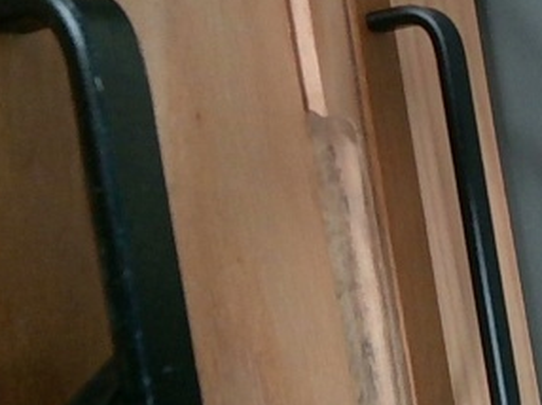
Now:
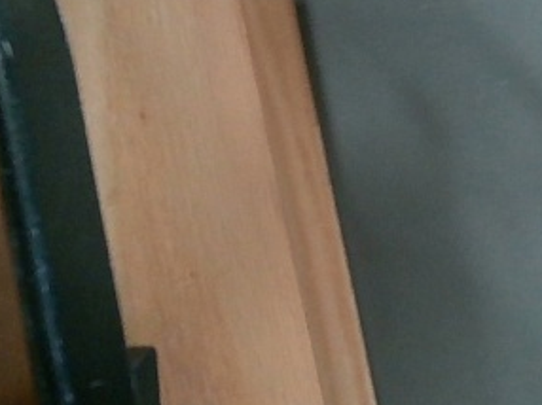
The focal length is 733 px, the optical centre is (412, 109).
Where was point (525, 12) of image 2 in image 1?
out of view
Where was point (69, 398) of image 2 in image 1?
on the gripper
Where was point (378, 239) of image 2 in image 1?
out of view
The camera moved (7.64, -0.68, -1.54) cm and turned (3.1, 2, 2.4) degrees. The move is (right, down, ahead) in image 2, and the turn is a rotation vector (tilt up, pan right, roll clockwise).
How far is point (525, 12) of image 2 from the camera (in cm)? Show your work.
Same point in image 1: out of view, so can't triangulate
Estimated depth ≈ 35.3 cm
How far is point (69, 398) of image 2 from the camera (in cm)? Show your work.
Same point in image 1: it moves with the camera, so can't triangulate
Estimated depth ≈ 10.5 cm
